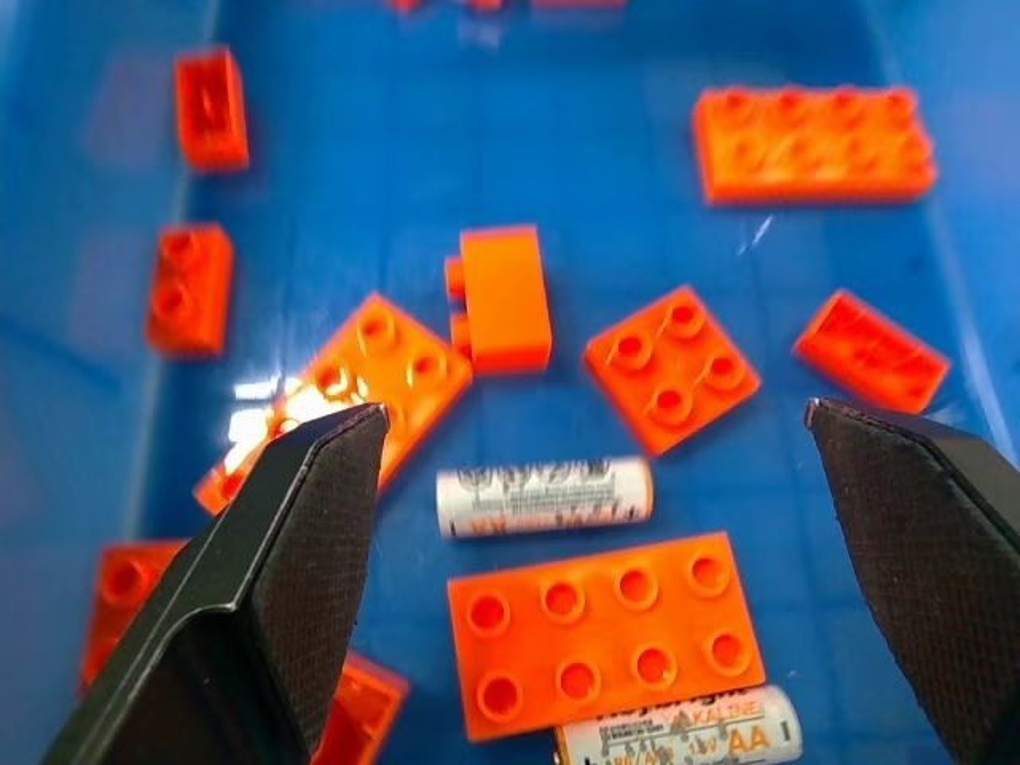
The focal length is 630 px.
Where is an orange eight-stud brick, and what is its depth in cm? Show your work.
Location: (601, 633)
Opposite edges: (456, 662), (747, 610)
Size in pixels = √((747 − 456)² + (662 − 610)²) = 296 px
Real size ≈ 6.0 cm
Distance from the camera = focal length × real size ÷ size in pixels = 630 × 6.0 ÷ 296 = 12.8 cm
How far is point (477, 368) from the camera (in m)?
0.150
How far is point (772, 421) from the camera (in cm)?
15.3
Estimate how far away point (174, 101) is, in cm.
16.9
